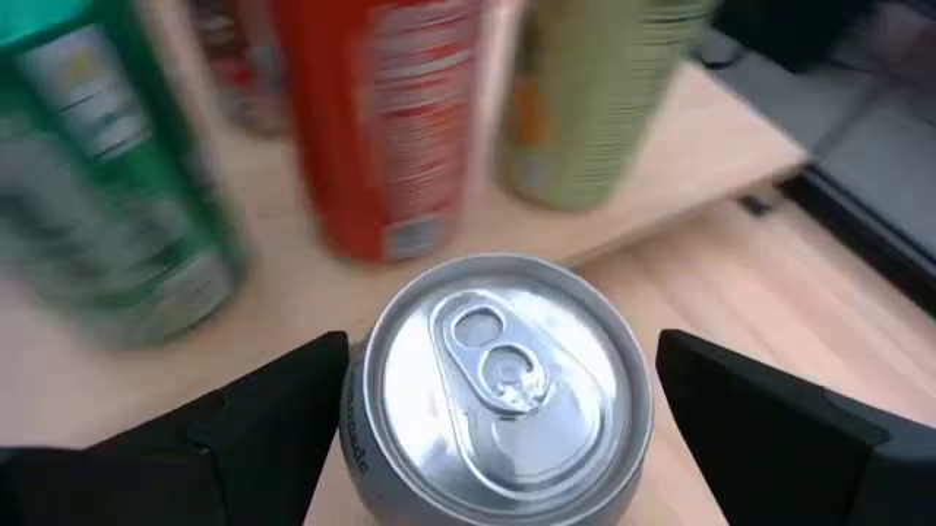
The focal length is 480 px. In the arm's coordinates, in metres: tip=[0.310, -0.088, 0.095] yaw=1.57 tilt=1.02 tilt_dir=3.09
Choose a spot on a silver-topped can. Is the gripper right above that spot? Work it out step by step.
Silver-topped can: at (497, 387)
Going straight down, the gripper lands at: (510, 347)
Offset right in the picture ≈ -0.005 m
Offset up in the picture ≈ -0.014 m
Picture right, in the arm's axes = (cos(yaw), sin(yaw)) = (cos(1.57), sin(1.57)) = (0.001, 1.000)
Picture up, in the arm's axes = (-sin(yaw), cos(yaw)) = (-1.000, 0.001)
Move = offset right * picture right + offset up * picture up = -0.005 * (0.001, 1.000) + (-0.014) * (-1.000, 0.001) = (0.014, -0.005) m
New position = tip + move = (0.310, -0.088) + (0.014, -0.005) = (0.324, -0.093) m
Distance to move = sqrt(0.014^2 + (-0.005)^2) = 0.015 m
Lined up (within 0.02 m)? 0.015 < 0.02, so yes
